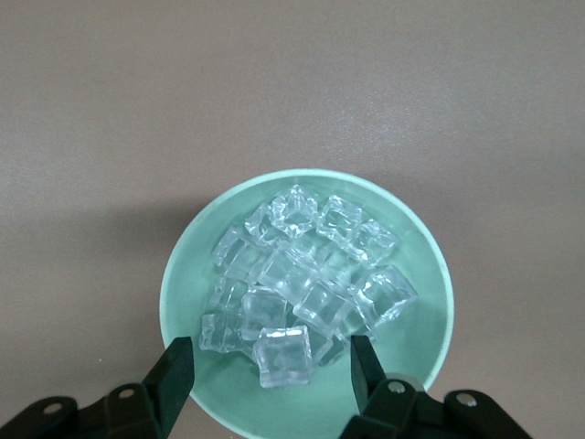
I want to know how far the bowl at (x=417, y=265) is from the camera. approx. 0.172 m
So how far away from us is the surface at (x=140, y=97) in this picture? approx. 0.202 m
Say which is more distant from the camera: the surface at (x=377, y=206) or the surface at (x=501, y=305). the surface at (x=501, y=305)
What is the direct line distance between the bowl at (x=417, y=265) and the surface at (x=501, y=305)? approx. 0.083 m
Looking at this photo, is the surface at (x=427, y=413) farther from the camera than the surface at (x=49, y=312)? no
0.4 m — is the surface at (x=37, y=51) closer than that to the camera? yes
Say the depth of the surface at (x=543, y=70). approx. 0.196 m
